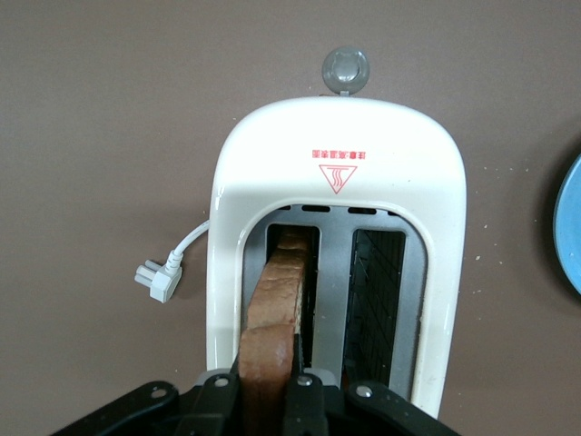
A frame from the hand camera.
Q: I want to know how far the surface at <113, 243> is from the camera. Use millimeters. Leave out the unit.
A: 342
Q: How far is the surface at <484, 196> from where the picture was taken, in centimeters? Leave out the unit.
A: 32.0
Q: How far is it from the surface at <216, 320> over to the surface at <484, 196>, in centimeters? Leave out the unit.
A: 26.7
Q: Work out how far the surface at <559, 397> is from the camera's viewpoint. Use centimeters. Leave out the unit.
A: 35.3
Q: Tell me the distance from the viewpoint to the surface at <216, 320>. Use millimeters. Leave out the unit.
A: 178
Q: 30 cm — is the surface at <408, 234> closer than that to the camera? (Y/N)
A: Y.
